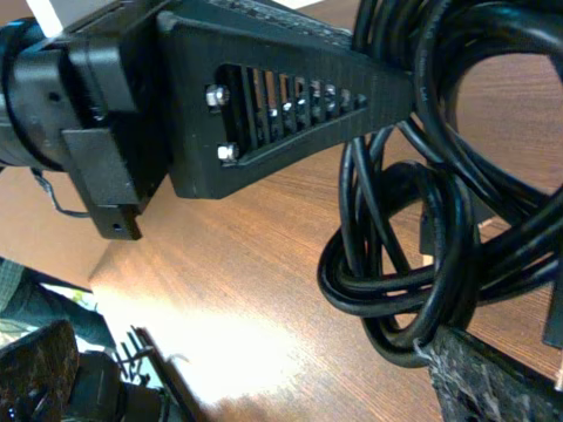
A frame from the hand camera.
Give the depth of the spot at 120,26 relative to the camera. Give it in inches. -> 3.9 in
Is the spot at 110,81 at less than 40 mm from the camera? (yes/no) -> no
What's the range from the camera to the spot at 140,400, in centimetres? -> 45.0 cm
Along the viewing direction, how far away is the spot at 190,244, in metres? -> 0.683 m
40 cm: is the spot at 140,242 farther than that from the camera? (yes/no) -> yes
